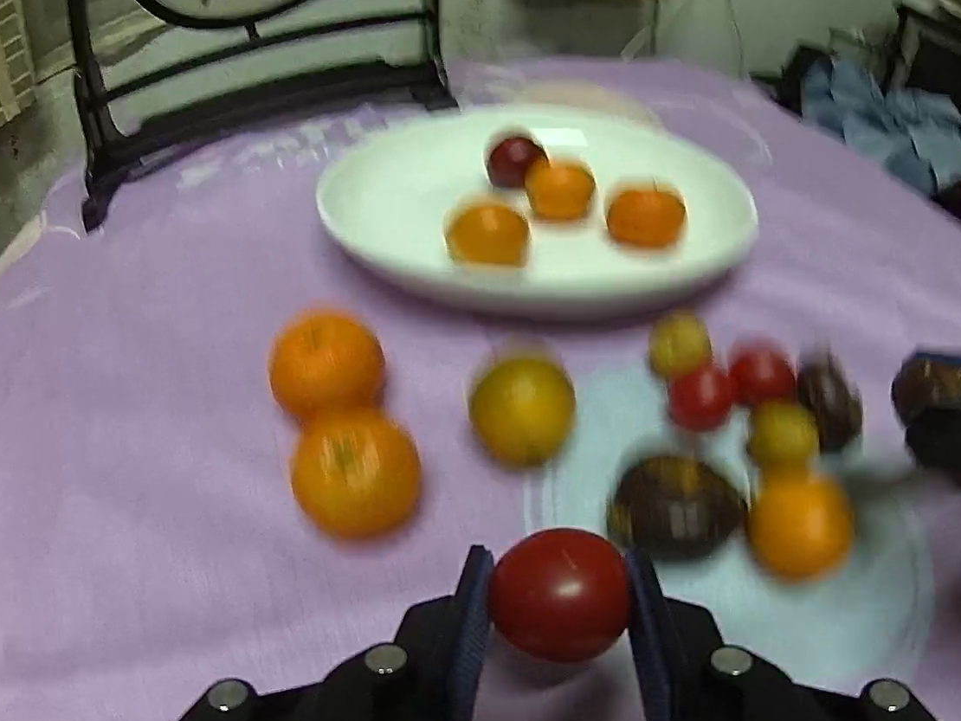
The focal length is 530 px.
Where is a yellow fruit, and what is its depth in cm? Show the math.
Pixel: (520, 411)
Opposite edges: (507, 357), (540, 465)
Apparent size = sqrt((540 - 507)**2 + (465 - 357)**2) = 113 px
Physical size ~ 3.8 cm
Depth = focal length * physical size / apparent size = 530 * 3.8 / 113 = 17.8 cm
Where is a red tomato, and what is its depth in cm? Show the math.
Pixel: (561, 604)
Opposite edges: (489, 596), (629, 596)
Apparent size = 629 - 489 = 140 px
Physical size ~ 2.9 cm
Depth = focal length * physical size / apparent size = 530 * 2.9 / 140 = 11.0 cm
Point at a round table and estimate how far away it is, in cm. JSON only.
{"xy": [124, 611], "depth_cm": 13.1}
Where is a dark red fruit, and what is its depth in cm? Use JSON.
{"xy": [513, 160], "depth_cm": 29.8}
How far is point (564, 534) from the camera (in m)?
0.112
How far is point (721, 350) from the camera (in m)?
0.244
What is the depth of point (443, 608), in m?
0.097
